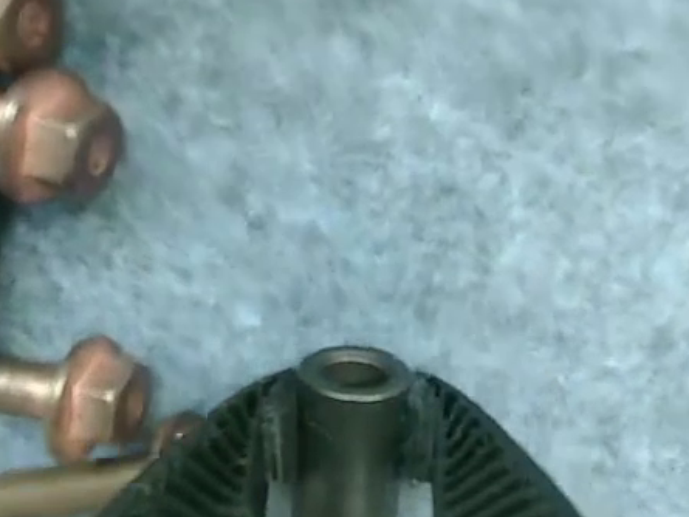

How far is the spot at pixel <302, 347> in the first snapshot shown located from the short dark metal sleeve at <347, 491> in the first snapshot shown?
About 24mm.
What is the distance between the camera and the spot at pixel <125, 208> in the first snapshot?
About 113mm.
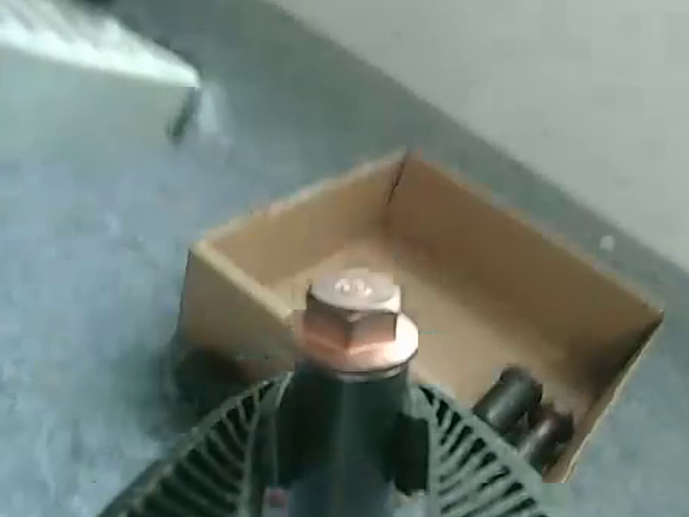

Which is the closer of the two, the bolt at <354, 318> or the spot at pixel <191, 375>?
The bolt at <354, 318>.
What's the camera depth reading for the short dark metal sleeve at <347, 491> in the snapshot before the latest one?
About 110mm.
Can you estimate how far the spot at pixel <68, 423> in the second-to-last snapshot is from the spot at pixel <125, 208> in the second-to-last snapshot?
About 34mm.
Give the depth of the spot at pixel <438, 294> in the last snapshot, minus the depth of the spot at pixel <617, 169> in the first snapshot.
257mm.
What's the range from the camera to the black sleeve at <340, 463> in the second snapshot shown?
About 107mm.
